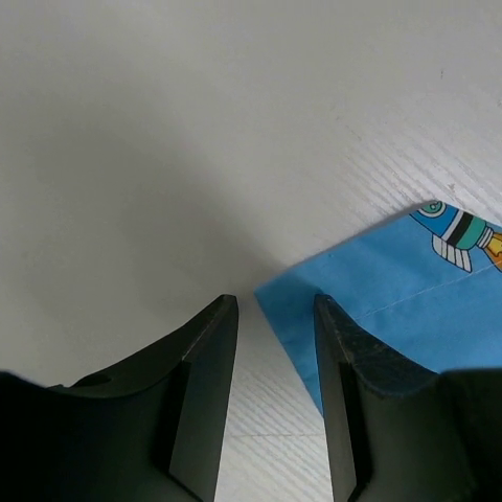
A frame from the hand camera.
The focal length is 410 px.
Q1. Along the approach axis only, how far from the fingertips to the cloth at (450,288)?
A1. It's 0.005 m.

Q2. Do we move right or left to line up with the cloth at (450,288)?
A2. My answer: right.

